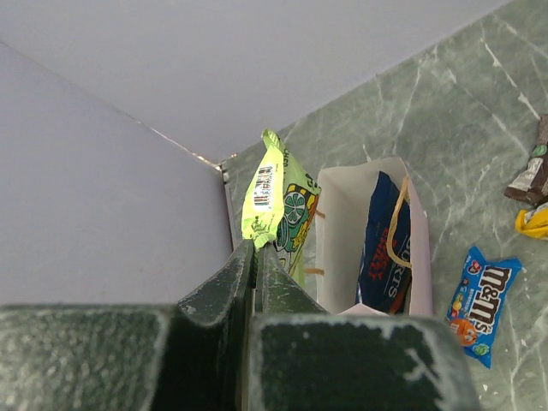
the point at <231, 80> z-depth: 561 mm.
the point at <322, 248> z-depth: 333 mm.
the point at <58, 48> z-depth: 452 mm.
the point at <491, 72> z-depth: 491 mm.
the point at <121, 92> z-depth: 537 mm.
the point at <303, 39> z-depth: 515 mm.
